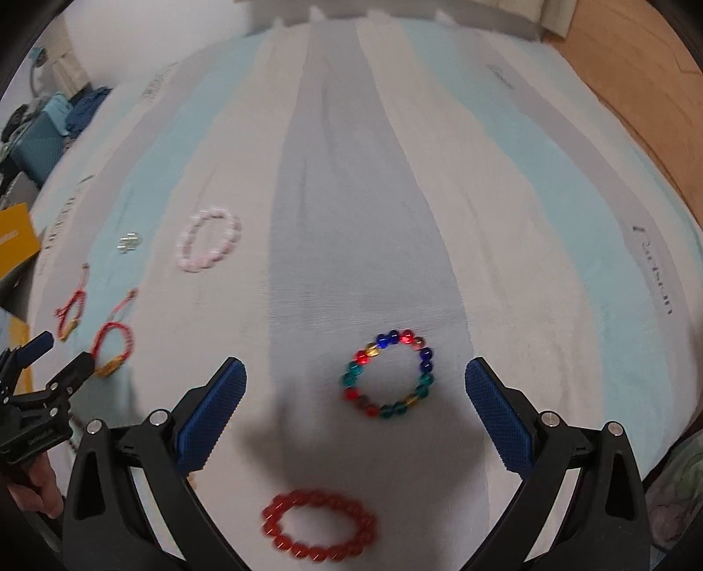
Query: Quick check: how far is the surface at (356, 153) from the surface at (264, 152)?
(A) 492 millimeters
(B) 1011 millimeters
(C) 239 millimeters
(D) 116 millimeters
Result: D
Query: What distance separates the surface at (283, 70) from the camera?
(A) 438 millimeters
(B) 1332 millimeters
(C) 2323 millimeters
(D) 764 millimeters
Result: A
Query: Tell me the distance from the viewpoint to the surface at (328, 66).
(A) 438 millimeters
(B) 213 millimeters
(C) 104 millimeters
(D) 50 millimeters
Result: A
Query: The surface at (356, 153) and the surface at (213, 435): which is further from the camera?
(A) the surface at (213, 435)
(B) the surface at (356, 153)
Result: B
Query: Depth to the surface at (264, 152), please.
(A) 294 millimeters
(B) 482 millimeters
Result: A
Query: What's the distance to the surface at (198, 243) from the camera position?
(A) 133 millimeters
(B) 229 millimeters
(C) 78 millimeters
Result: B
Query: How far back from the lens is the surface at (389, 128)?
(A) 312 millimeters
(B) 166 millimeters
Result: A
